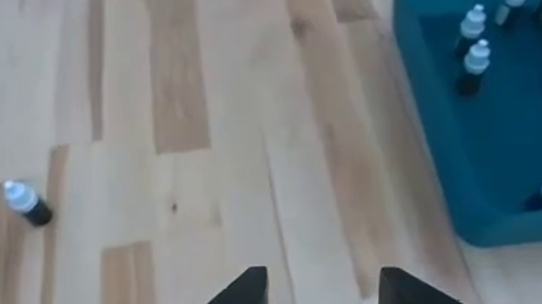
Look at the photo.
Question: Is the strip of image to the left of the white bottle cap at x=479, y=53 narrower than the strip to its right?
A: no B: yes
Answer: A

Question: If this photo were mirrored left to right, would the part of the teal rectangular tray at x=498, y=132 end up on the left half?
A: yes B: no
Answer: A

